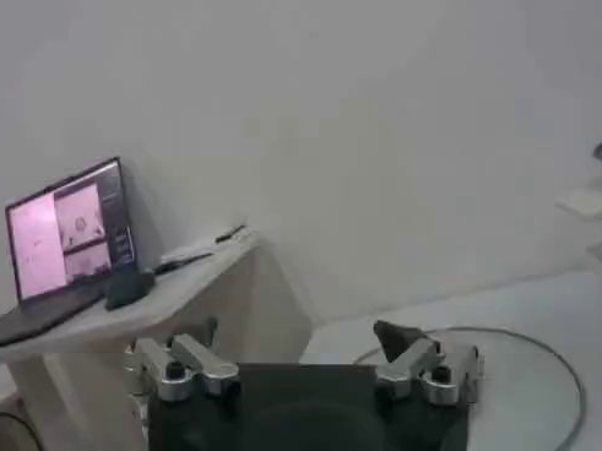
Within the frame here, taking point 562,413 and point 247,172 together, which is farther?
point 247,172

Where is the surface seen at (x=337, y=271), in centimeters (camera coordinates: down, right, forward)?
(8.9, 7.0, 78.6)

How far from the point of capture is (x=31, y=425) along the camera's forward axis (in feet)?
3.220

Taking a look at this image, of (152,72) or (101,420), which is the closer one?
(152,72)

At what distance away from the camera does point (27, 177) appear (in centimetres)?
95.2

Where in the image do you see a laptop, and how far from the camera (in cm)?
(53, 259), 90.3 cm

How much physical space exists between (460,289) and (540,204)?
189mm

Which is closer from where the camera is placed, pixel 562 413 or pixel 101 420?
pixel 562 413

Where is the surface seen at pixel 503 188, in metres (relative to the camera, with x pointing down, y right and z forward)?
(-0.060, 0.326, 0.672)

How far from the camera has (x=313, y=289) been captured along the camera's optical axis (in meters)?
0.810

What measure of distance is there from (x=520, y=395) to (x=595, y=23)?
51.4 centimetres

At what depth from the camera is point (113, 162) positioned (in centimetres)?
85.2

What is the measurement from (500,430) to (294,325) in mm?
476

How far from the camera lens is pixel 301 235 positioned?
0.789 m

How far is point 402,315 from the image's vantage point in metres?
0.726

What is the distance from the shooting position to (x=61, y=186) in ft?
2.966

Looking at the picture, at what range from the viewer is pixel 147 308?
19.84 inches

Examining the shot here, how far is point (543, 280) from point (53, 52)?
1.056 meters
